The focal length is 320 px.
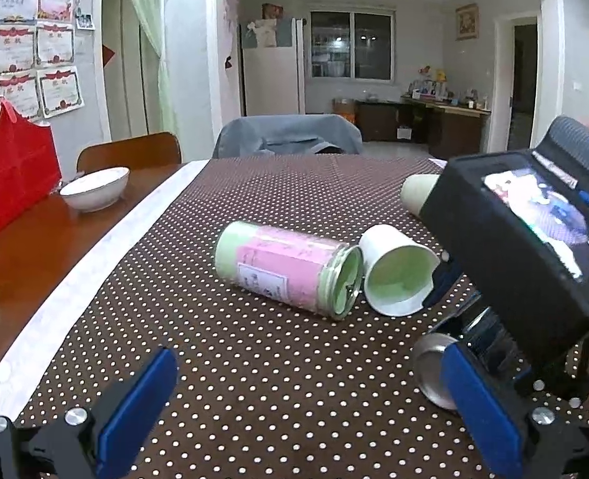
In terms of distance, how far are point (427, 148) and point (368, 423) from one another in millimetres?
4766

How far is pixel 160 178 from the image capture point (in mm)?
748

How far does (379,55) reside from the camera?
4457mm

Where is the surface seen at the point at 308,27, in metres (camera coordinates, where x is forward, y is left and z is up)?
(4.244, -0.183, 3.313)

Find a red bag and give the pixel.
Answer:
(4,173)

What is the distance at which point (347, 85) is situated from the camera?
4693 millimetres

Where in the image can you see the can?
(436, 367)

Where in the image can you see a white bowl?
(96,186)

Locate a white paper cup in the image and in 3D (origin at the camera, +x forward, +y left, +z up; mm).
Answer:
(397, 273), at (287, -95, -30)

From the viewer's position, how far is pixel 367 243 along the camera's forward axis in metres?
0.32

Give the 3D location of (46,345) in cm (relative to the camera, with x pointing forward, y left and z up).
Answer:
(24.8, 26.0, -10.5)

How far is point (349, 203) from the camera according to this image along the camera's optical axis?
538mm

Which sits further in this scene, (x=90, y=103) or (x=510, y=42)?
(x=510, y=42)

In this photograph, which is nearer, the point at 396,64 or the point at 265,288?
the point at 265,288

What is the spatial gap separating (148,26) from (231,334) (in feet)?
7.38

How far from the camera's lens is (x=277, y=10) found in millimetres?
3417

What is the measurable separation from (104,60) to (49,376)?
2.50 meters

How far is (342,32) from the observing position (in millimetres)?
4297

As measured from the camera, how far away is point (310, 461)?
16.5cm

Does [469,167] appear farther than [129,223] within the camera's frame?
No

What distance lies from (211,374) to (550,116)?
3.57 meters

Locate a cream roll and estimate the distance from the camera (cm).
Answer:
[418, 191], 44.8 cm
